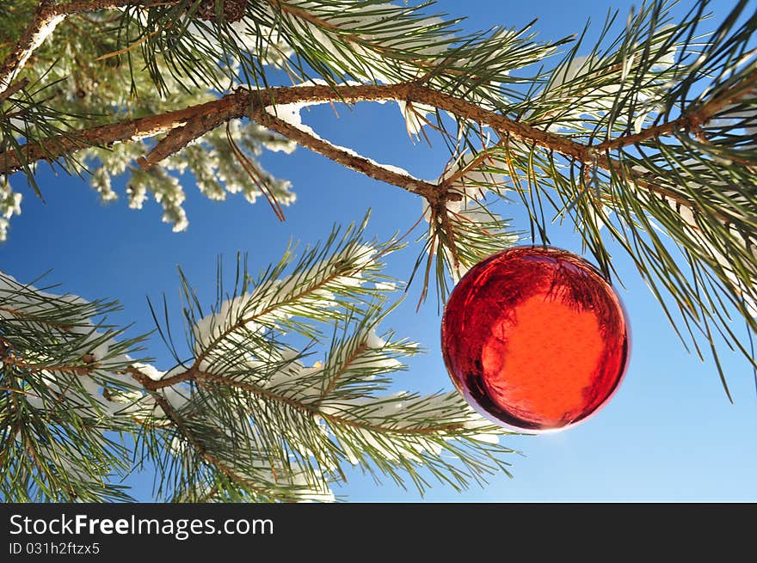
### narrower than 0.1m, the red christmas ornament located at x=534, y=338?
yep

